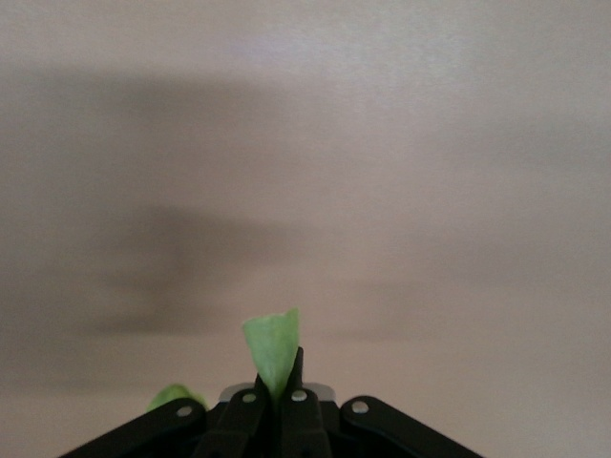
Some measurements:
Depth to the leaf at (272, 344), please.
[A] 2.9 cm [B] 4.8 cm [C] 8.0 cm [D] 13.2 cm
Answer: D
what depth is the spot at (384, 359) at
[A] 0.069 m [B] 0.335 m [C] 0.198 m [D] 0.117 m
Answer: B
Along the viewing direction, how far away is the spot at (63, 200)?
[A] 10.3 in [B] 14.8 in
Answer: A
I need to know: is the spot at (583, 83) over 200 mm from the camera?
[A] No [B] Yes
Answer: B
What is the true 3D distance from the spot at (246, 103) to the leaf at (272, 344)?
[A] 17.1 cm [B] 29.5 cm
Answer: A
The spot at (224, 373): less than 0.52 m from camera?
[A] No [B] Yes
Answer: B
